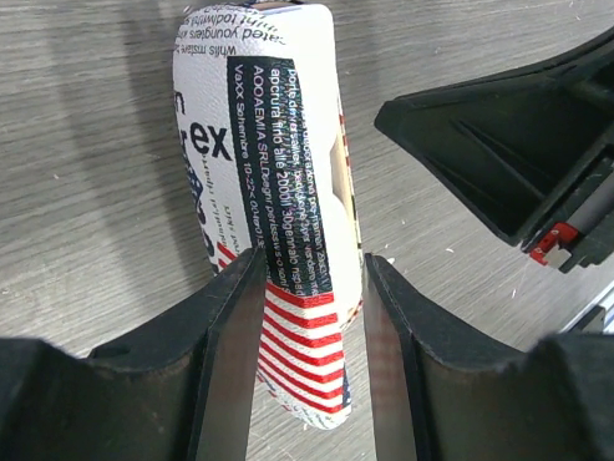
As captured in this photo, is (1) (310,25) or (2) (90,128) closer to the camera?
(1) (310,25)

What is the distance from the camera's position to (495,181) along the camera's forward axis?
7.39 inches

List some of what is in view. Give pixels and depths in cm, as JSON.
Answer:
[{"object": "case", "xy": [282, 155], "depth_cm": 13.6}]

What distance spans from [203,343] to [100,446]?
1.26 inches

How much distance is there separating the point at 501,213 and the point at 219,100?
11.7 centimetres

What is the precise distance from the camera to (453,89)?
18.8cm

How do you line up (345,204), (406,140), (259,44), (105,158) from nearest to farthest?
(259,44), (345,204), (105,158), (406,140)

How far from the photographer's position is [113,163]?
0.586 feet

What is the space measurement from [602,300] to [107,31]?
2.032 ft

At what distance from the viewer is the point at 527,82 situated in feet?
0.543

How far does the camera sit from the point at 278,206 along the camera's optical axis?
0.143 metres

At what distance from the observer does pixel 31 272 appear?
0.562ft

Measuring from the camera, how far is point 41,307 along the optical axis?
0.177 meters

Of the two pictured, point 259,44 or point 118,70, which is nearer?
point 259,44

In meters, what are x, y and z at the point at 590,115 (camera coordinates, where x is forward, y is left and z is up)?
(0.158, -0.095, 0.039)

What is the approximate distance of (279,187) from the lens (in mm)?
140

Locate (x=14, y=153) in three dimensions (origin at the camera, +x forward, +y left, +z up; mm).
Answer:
(158, 95, 25)

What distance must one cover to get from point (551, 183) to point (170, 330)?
0.149 metres
